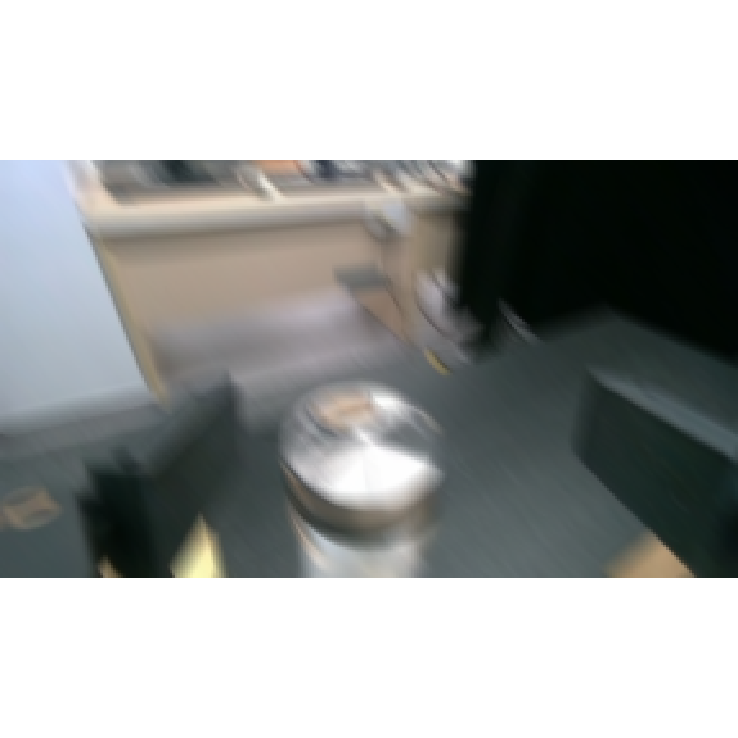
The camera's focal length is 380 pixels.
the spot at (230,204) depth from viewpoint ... 1.31 meters
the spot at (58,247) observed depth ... 1.14 meters
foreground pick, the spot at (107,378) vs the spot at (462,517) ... the spot at (462,517)
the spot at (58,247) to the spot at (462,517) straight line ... 1.42 meters
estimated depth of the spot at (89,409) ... 1.43 meters
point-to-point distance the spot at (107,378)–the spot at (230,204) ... 0.79 meters
